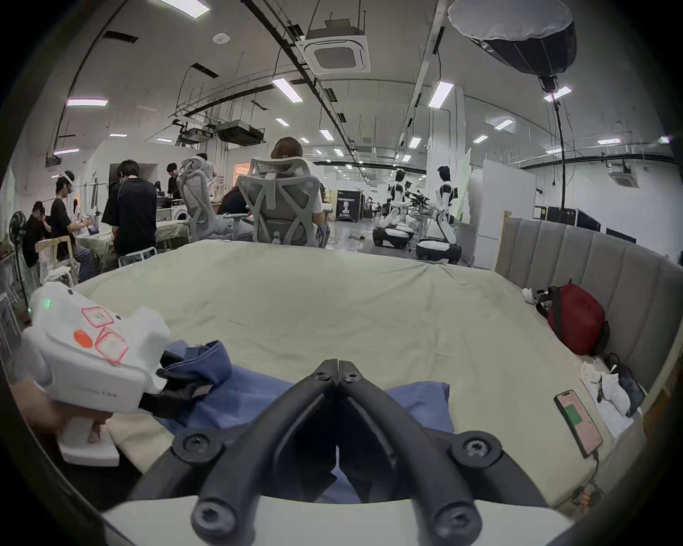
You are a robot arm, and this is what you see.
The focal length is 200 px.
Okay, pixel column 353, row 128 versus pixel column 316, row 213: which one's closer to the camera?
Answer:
pixel column 316, row 213
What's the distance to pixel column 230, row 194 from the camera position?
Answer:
1.74 m
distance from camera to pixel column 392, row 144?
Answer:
6.76 m
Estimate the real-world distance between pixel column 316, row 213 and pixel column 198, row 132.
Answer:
7.33 m
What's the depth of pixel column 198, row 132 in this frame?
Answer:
4.65 m
